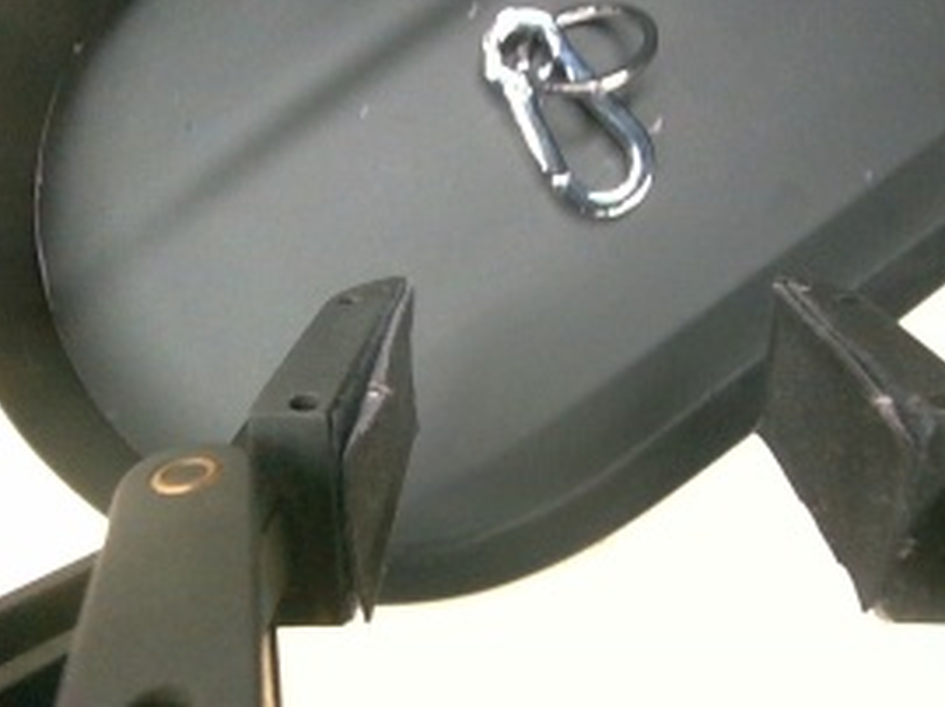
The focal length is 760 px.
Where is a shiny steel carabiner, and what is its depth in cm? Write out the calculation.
Position in the image: (519, 71)
Opposite edges: (570, 12), (570, 201)
Size in the image = 201 − 12 = 189 px
Real size ≈ 4.3 cm
Distance from the camera = focal length × real size ÷ size in the image = 760 × 4.3 ÷ 189 = 17.3 cm
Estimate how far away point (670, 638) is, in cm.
16.8
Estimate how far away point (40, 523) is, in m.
0.156
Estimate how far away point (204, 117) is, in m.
0.162
